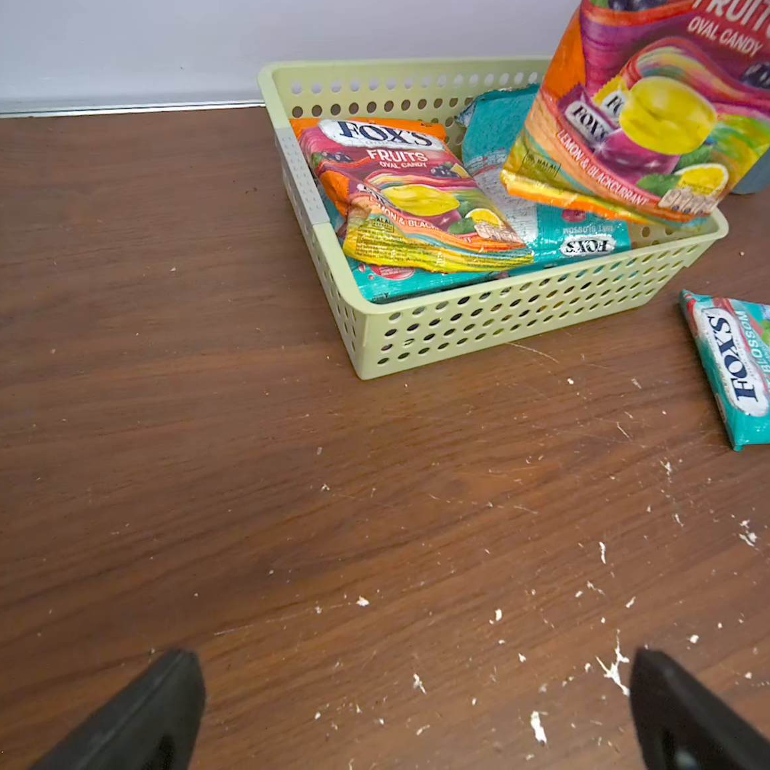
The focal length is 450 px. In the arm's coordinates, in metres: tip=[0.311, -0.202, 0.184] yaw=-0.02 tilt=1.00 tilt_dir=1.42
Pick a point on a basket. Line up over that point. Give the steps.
Basket: pixel (397, 335)
Spot straight below the gripper: (346, 664)
Error right in the image: about 0.017 m
Error up in the image: about 0.166 m
Image right, in the arm's axes = (cos(yaw), sin(yaw)) = (cos(-0.02), sin(-0.02)) = (1.000, -0.020)
Image up, in the arm's axes = (-sin(yaw), cos(yaw)) = (0.020, 1.000)
Move = error right * image right + error up * image up = 0.017 * (1.000, -0.020) + 0.166 * (0.020, 1.000) = (0.020, 0.166) m
Goal = tip + move = (0.311, -0.202) + (0.020, 0.166) = (0.331, -0.036) m
Distance to move = sqrt(0.020^2 + 0.166^2) = 0.167 m
Lined up to begin with (within 0.02 m)? 0.167 >= 0.02, so no
